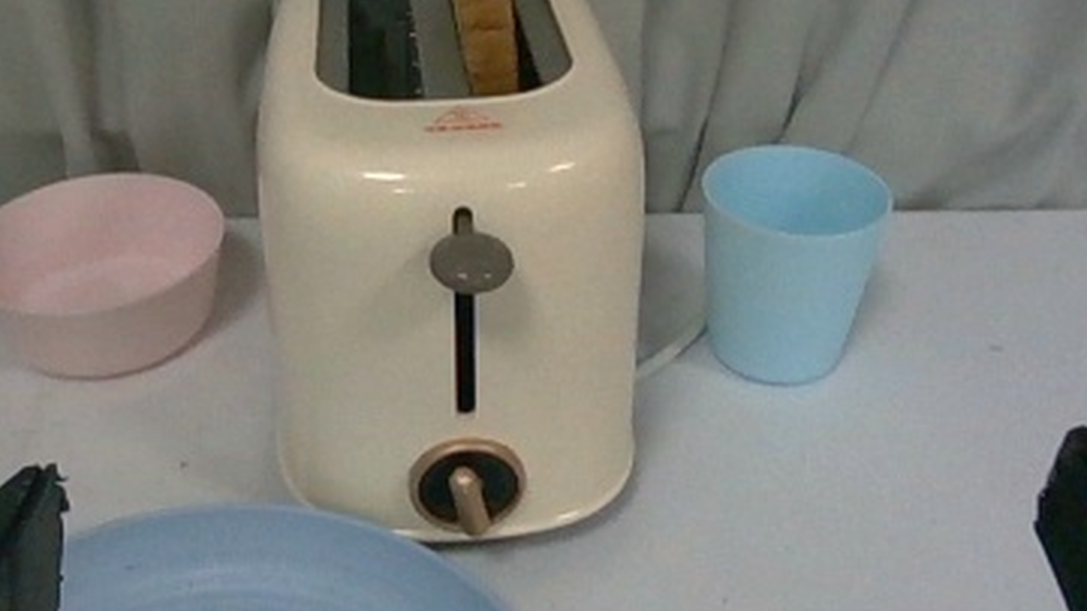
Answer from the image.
Q: After exchanging the two side halves of this picture, would the left half contain the blue cup?
A: Yes.
Q: To keep a napkin apart from the blue cup, which side of the photo, right or left, should it be placed on?
A: Left.
